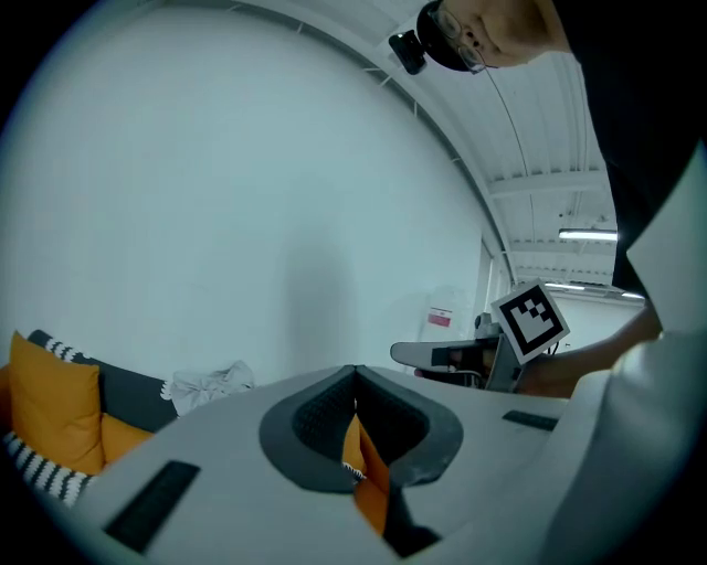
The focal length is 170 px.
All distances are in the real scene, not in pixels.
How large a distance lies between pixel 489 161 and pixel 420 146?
1.172 meters

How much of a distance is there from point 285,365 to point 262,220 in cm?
57.3

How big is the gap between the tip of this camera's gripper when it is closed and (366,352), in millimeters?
798

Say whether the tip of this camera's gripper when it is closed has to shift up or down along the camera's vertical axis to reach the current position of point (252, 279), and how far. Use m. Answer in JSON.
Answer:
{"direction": "up", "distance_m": 0.068}

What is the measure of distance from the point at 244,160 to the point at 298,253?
423 millimetres

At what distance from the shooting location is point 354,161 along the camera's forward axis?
0.740 meters

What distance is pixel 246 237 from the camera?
1.697 ft

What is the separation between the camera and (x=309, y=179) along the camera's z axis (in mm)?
626

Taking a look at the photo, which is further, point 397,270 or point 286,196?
point 397,270

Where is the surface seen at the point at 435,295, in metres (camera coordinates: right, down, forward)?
(0.534, 0.075, 1.030)

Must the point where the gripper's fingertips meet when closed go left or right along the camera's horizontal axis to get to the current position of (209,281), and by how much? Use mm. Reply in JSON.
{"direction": "left", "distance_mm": 489}

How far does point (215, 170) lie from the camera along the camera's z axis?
0.424 m

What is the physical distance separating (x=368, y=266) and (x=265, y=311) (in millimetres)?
505

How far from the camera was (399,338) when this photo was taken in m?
0.985

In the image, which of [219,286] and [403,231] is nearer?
[219,286]

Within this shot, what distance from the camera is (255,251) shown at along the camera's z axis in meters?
0.538

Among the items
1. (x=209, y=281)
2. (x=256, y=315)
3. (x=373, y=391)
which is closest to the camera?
(x=373, y=391)

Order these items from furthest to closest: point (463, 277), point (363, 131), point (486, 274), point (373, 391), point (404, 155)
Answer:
point (486, 274), point (463, 277), point (404, 155), point (363, 131), point (373, 391)

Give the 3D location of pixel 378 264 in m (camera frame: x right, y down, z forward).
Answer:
(0.125, -0.102, 0.858)

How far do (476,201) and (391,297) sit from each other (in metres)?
2.135

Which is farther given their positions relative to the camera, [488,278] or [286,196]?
[488,278]

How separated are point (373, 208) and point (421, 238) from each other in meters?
0.436

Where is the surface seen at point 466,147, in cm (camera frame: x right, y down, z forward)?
(120.9, -147.4, 129.6)

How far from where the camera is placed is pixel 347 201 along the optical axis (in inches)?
28.90

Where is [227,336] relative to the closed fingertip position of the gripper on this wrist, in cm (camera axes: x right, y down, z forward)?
(-45.3, 13.0, 37.9)

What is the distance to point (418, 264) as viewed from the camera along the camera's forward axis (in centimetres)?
105.1

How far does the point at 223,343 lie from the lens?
48.1 cm
